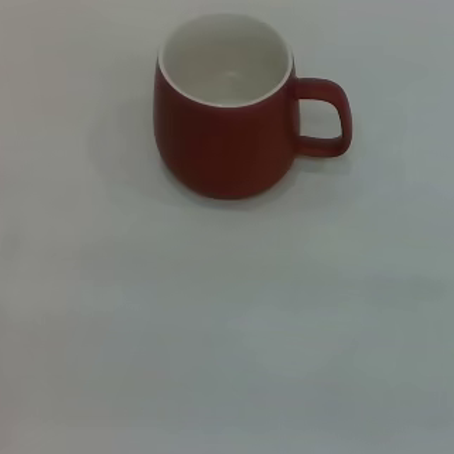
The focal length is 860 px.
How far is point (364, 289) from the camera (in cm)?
53.9
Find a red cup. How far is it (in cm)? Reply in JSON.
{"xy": [227, 125], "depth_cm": 49.8}
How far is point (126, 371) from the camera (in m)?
0.498
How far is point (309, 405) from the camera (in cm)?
49.7
